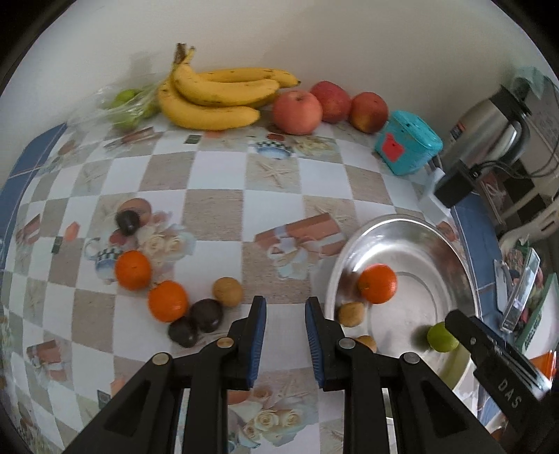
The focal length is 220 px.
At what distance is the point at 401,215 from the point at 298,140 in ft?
0.587

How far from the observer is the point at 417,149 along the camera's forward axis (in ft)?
0.798

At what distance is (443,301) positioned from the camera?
226 millimetres

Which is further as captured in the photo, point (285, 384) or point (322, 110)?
point (322, 110)

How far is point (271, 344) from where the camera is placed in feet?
0.587

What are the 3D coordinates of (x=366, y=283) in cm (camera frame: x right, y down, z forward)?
(7.9, 3.6, 19.3)

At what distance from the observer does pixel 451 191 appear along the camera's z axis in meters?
0.234

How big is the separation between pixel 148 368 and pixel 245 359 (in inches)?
1.43

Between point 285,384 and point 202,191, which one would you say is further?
point 202,191

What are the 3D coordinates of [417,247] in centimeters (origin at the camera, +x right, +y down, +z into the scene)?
(17.5, 0.2, 24.1)

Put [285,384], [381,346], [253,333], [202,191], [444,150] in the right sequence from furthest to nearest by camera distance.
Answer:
[444,150] → [202,191] → [381,346] → [285,384] → [253,333]

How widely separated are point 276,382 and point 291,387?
0.048 feet

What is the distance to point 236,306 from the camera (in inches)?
7.38

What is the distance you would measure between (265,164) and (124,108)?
243mm

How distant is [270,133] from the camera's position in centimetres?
28.4

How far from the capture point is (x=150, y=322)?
164 millimetres

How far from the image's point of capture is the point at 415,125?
23.4cm

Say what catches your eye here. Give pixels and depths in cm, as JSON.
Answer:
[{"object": "checkered tablecloth", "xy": [209, 209], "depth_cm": 21.8}, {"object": "teal container", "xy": [407, 143], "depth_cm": 24.9}]
